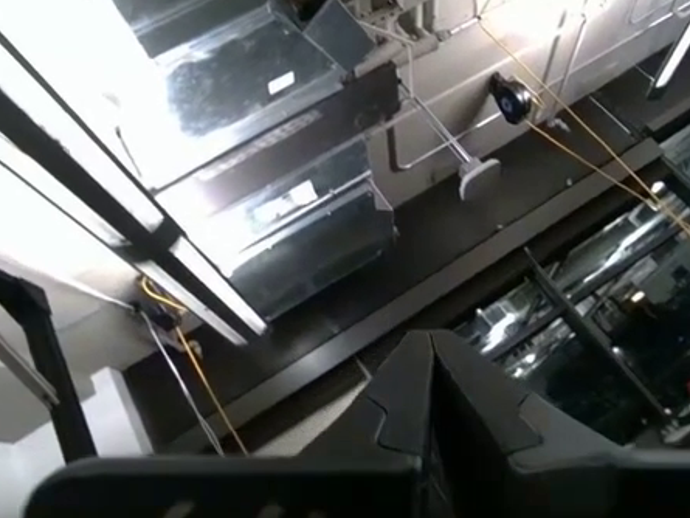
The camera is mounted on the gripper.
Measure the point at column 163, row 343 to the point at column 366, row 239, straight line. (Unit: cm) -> 158 cm.
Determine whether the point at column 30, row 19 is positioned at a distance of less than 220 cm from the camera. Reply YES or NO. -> YES.
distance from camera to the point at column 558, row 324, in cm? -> 349 cm.
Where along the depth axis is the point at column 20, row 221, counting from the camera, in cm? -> 228 cm.
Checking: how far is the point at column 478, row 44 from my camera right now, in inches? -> 114 in.
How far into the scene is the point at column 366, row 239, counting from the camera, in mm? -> 3339 mm.
